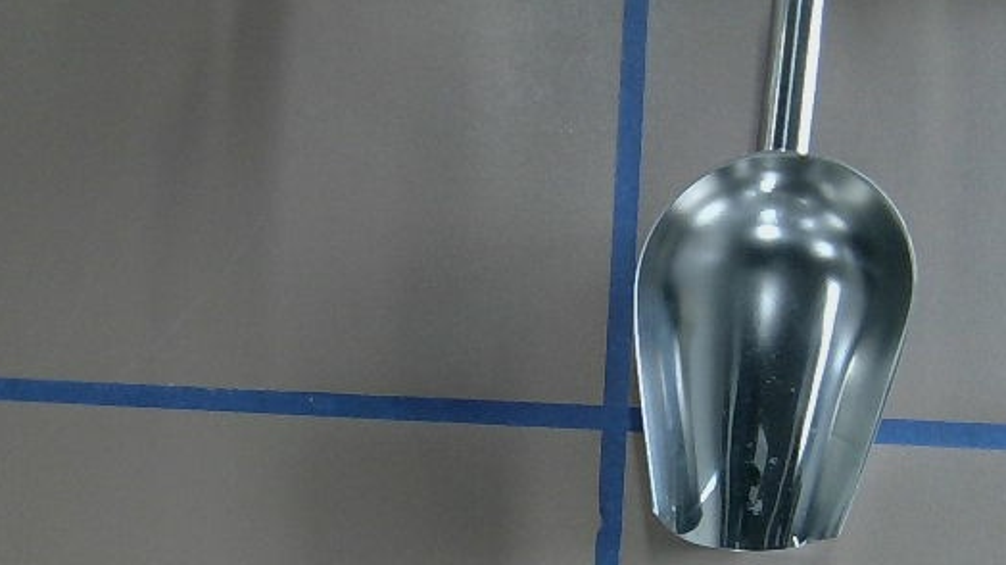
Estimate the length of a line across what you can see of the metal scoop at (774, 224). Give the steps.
True size ≈ 22.1 cm
Endpoints: (774, 2), (774, 548)
Size in the image = 548 − 2 = 546 px
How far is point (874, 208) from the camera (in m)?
0.31
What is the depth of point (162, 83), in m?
0.39
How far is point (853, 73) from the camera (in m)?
0.36
